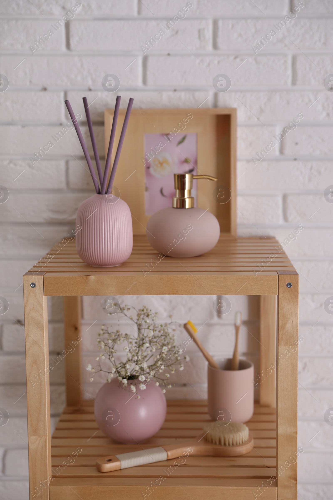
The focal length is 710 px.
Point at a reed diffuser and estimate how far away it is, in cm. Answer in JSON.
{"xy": [104, 205], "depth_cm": 97.4}
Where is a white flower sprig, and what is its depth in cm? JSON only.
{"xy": [141, 351], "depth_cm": 108.8}
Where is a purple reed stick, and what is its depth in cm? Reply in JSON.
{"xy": [111, 144], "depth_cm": 99.4}
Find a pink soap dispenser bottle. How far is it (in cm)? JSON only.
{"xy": [183, 223], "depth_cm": 101.2}
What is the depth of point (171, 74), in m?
1.160
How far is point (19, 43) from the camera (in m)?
1.155
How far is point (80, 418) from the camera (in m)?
1.177
